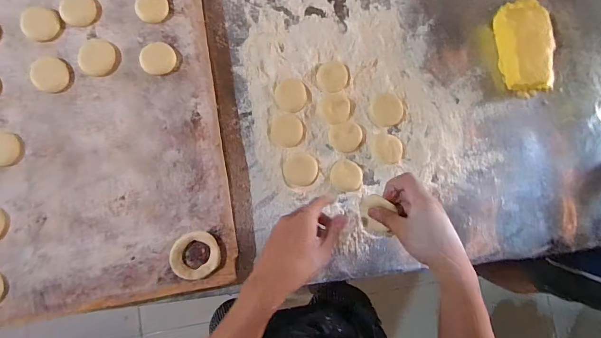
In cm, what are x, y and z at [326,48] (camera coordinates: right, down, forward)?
(4.3, -19.6, 59.1)

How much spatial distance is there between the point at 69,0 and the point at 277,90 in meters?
0.327

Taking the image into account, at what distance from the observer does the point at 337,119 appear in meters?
0.582

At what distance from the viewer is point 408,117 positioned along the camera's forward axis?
0.591 meters

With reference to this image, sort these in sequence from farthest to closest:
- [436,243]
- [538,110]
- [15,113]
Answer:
[538,110] > [15,113] > [436,243]

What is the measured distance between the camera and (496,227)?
0.579 meters

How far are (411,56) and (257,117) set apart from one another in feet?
0.905

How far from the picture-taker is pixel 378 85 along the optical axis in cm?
58.9

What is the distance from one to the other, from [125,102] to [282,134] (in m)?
0.230

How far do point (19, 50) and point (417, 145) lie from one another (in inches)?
24.02

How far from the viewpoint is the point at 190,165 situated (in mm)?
529

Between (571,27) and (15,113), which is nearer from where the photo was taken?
(15,113)

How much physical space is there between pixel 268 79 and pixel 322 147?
5.38 inches

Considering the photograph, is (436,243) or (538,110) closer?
(436,243)

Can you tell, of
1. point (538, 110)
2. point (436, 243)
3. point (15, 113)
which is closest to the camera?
point (436, 243)

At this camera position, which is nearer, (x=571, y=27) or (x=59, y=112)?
(x=59, y=112)

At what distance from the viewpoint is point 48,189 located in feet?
1.656

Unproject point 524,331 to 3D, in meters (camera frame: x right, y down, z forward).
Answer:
(0.971, 0.705, 1.584)

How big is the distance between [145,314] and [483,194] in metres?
1.354

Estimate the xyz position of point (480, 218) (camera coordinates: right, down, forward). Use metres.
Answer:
(0.285, 0.078, 0.577)

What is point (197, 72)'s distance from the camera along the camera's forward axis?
0.543m

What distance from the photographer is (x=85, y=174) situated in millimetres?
509

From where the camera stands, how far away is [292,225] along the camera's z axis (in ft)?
1.432
